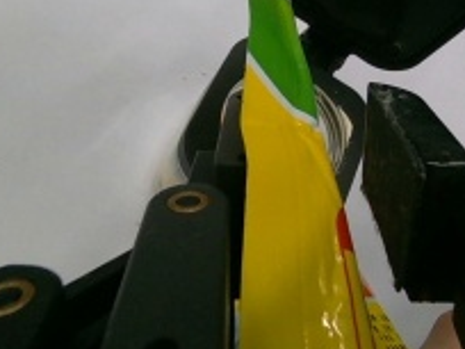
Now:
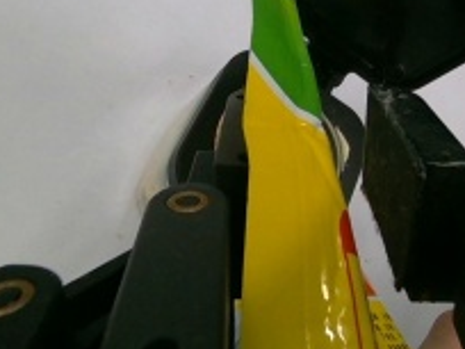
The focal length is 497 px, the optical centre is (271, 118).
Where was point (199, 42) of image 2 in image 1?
[210, 41]
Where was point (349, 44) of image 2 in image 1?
[346, 27]
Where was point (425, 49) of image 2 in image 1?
[417, 25]
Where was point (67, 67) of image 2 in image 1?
[86, 67]
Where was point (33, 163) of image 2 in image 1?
[55, 156]
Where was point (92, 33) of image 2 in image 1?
[109, 35]
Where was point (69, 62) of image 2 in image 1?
[88, 63]
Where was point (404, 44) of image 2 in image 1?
[398, 22]
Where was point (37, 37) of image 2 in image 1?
[58, 41]
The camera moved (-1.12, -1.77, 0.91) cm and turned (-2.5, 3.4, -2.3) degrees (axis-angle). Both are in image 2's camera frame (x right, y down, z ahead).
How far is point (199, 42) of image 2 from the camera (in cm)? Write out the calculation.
In image 1: (210, 41)
Lens distortion: small
Corrected for the turn = (210, 41) rotated by (2.5, -3.4, 2.3) degrees = (183, 15)
Disparity in y = 15 - 42 = -27 px
Pixels from centre = 15 - 118 = -103 px
Depth = (focal length * move down - pixels from centre * move ahead) / disparity = (497 * (-1.77) - (-103) * 0.91) / (-27) = (-879.69 - (-93.73)) / (-27) = -785.96 / (-27) = 29.1 cm
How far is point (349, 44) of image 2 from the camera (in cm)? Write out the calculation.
In image 1: (346, 27)
Lens distortion: small
Corrected for the turn = (346, 27) rotated by (2.5, -3.4, 2.3) degrees = (321, 8)
Disparity in y = 8 - 44 = -36 px
Pixels from centre = 8 - 118 = -110 px
Depth = (focal length * move down - pixels from centre * move ahead) / disparity = (497 * (-1.77) - (-110) * 0.91) / (-36) = (-879.69 - (-100.1)) / (-36) = -779.59 / (-36) = 21.7 cm
